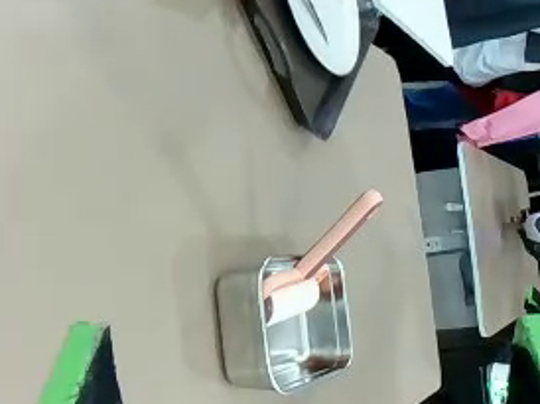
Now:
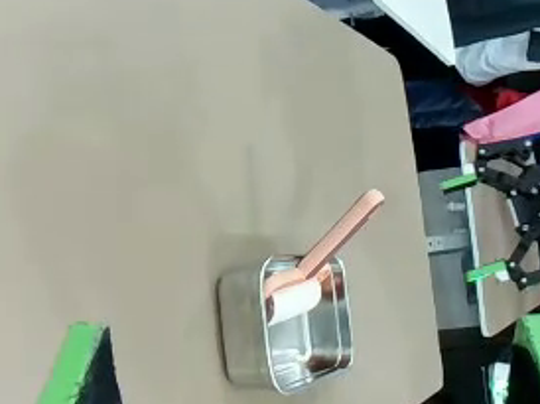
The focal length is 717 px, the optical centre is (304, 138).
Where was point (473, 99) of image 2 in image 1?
[471, 100]
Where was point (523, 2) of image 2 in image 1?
[520, 3]
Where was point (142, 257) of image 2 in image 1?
[141, 258]
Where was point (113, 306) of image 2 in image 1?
[111, 307]
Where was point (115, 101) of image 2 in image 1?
[114, 102]
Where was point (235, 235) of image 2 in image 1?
[233, 236]
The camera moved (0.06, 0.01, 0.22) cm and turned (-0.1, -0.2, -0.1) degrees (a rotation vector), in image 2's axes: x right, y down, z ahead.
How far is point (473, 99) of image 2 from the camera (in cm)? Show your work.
In image 1: (471, 100)
Lens distortion: small
Corrected for the turn = (471, 100) rotated by (0.1, 0.2, 0.1) degrees = (474, 99)
Parallax in x = 474 - 473 = 1 px, too small to triangulate
Depth by eye: about 222.9 cm
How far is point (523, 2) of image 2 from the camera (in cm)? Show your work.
In image 1: (520, 3)
Lens distortion: too large to triangulate
Depth by eye: about 191.4 cm
